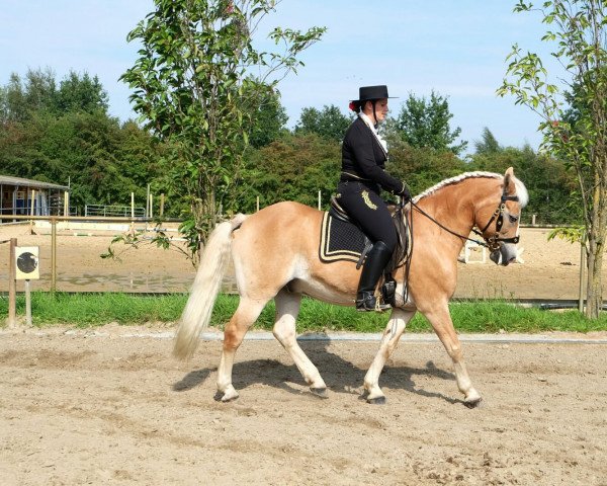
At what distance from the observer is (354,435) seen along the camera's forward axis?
5.43m

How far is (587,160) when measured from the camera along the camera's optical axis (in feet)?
34.3

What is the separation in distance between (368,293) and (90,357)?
3.58 meters

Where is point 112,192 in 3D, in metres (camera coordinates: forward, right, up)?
(51.34, -13.68, 3.59)

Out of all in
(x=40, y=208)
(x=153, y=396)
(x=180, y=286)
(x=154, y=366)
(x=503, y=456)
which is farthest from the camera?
(x=40, y=208)

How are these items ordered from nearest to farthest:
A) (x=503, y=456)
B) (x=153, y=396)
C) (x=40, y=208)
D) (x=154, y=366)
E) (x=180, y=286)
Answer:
(x=503, y=456)
(x=153, y=396)
(x=154, y=366)
(x=180, y=286)
(x=40, y=208)

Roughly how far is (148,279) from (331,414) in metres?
11.6

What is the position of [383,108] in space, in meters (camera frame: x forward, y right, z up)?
(6.70, 0.75, 1.25)

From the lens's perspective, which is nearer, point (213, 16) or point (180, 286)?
point (213, 16)

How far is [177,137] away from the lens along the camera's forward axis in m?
9.44

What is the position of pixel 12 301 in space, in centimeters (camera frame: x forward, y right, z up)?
(977, -397, -79)

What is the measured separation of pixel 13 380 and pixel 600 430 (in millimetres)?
5371

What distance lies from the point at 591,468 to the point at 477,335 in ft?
15.7

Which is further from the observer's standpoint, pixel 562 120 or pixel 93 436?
pixel 562 120

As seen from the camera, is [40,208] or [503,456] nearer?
[503,456]

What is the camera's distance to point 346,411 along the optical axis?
6199mm

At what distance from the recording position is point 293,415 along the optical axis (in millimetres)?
5977

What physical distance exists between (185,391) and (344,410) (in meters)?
1.56

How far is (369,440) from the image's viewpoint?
209 inches

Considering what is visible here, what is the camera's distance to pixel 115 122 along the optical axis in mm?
56656

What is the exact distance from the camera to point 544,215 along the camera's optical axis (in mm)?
43562

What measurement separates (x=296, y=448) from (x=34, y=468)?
5.72 ft

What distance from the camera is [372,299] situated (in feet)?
21.0
